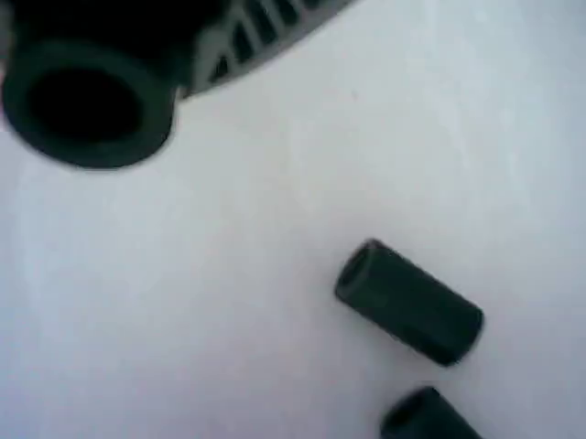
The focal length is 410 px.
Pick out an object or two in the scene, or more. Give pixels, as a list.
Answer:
- sleeve [87,105]

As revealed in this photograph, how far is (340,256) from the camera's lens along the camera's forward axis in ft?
0.76
